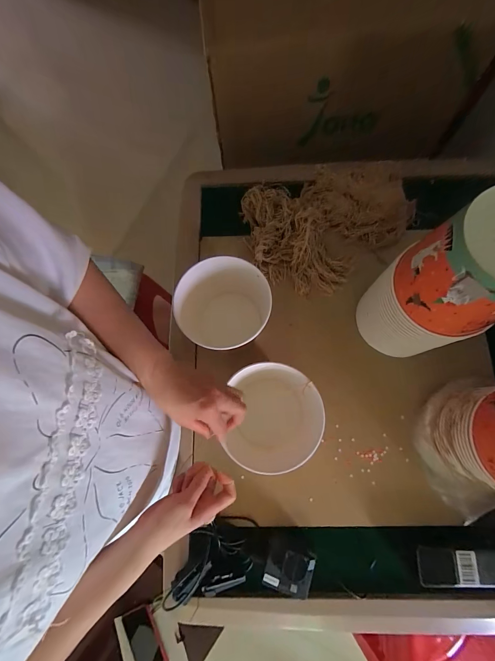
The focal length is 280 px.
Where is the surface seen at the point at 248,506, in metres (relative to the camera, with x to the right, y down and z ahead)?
(0.003, 0.328, 0.501)

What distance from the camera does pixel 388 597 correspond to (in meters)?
0.45

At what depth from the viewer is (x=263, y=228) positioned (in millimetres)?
599

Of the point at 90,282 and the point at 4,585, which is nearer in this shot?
the point at 4,585

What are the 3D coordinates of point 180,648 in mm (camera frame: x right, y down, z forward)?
(-176, 845, 702)

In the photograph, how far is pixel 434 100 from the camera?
2.324ft

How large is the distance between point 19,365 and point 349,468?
0.53 meters

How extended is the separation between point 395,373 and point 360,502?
258 mm

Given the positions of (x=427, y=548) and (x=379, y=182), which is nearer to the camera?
(x=427, y=548)

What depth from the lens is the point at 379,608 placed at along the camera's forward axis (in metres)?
0.45

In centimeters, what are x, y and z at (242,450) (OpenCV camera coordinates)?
(-0.7, 22.0, 49.4)

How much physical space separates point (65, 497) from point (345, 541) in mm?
471

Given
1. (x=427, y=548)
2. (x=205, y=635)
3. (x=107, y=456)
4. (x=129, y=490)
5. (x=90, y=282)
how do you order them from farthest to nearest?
1. (x=205, y=635)
2. (x=427, y=548)
3. (x=90, y=282)
4. (x=129, y=490)
5. (x=107, y=456)

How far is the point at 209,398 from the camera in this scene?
0.33m

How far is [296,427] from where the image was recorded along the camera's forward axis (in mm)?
484

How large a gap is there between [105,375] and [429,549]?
57.9 cm

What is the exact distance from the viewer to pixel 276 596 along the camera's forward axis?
1.509 feet

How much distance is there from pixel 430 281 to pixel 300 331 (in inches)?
10.93

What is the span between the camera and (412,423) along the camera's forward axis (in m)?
0.52

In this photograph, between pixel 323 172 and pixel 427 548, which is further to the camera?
pixel 323 172

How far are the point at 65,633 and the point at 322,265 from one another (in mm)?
645

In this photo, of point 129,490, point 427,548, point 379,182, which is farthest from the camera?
point 379,182

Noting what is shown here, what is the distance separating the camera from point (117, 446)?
284 millimetres
